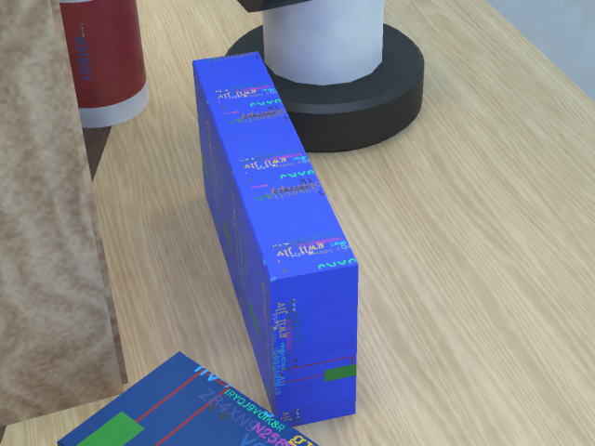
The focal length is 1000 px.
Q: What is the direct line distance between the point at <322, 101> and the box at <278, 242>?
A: About 21.2 centimeters.
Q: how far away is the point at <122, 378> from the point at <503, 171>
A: Close to 26.7 centimeters.
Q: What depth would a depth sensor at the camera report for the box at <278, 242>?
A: The depth is 40.8 centimeters.
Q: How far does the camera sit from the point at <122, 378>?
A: That's 46.7 centimeters.
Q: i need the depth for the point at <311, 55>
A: The camera is 60.7 centimeters from the point at <311, 55>.
